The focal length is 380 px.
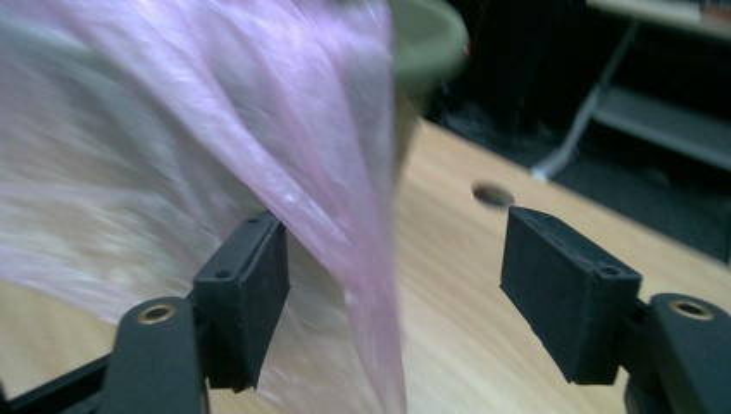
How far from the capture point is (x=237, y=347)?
6.9 cm

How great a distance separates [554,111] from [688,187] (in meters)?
0.701

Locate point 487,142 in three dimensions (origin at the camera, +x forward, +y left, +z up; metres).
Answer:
(1.881, -0.614, 0.324)

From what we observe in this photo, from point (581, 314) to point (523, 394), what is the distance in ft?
0.720

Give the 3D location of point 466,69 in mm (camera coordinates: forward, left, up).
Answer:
(2021, -549, 741)

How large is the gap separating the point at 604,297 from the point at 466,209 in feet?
1.100

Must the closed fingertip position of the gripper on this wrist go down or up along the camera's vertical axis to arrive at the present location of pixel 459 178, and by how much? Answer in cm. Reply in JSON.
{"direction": "up", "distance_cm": 4.0}

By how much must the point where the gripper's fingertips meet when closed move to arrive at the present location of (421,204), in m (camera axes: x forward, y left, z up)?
(0.281, -0.051, 0.009)

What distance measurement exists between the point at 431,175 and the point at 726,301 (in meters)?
0.297

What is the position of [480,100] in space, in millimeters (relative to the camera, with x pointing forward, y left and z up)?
(1980, -611, 561)

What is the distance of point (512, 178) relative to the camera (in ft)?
1.497

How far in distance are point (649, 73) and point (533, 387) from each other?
6.110 ft

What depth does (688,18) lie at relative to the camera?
1089 mm

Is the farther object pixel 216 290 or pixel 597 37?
pixel 597 37

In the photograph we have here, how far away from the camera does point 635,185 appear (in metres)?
1.740

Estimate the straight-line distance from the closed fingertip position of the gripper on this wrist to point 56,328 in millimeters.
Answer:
260

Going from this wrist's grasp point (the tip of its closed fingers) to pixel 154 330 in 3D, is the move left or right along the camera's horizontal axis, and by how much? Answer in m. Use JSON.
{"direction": "left", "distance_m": 0.042}

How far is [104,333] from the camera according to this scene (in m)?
0.246

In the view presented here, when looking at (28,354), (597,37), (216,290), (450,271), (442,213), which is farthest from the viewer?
(597,37)

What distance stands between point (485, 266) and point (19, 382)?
33.5 cm

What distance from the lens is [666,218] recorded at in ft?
5.144

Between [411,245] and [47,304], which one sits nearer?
[47,304]

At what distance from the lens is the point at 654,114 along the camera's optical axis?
1576 mm

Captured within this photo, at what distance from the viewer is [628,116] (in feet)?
5.340

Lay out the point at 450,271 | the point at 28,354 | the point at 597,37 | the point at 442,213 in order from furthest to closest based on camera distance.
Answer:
the point at 597,37 → the point at 442,213 → the point at 450,271 → the point at 28,354

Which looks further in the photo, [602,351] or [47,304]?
[47,304]

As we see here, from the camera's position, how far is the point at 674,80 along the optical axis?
5.060 ft
